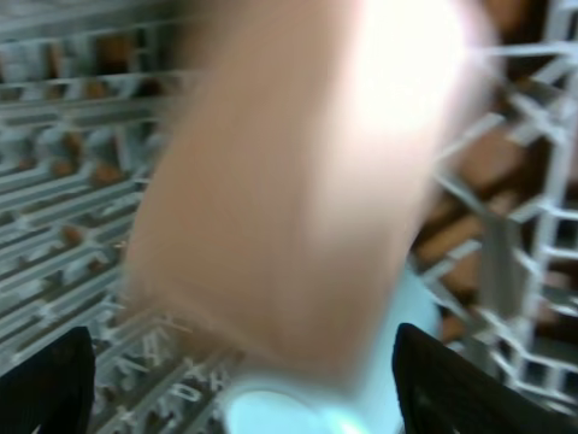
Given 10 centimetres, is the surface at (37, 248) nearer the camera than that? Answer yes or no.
No.
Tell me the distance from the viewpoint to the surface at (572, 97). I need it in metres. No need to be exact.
It's about 0.16 metres away.
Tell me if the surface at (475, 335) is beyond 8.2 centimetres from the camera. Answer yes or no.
Yes.
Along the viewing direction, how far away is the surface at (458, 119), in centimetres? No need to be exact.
The surface at (458, 119) sits about 17 centimetres away.
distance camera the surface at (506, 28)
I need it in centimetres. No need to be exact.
It's roughly 16 centimetres from the lens.
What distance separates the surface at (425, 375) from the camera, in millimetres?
Maybe 74 millimetres.
